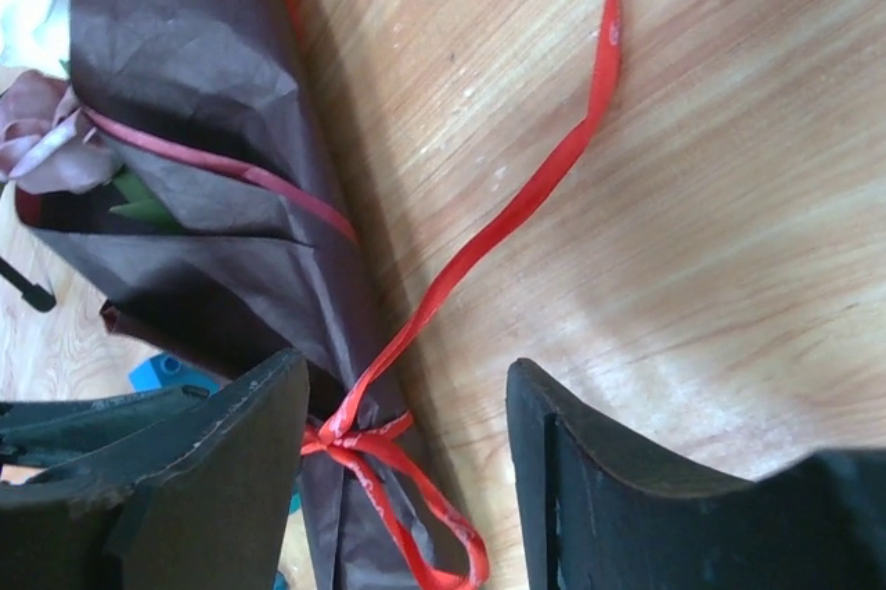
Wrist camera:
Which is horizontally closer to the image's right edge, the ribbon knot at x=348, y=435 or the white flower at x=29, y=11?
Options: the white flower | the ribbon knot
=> the ribbon knot
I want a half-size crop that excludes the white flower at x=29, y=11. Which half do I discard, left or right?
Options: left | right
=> left
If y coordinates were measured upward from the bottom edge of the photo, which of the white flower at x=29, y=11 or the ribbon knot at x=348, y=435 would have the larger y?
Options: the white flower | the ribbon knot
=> the white flower
